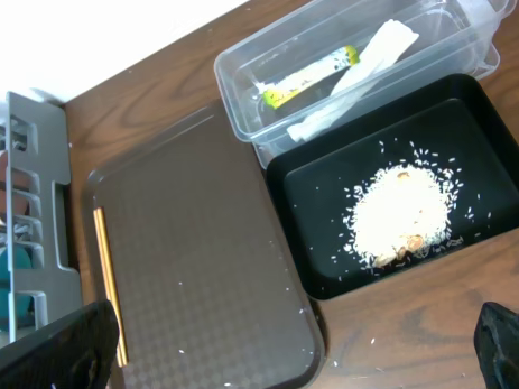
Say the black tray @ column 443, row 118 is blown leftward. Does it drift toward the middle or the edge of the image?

the middle

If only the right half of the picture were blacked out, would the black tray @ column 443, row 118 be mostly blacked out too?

yes

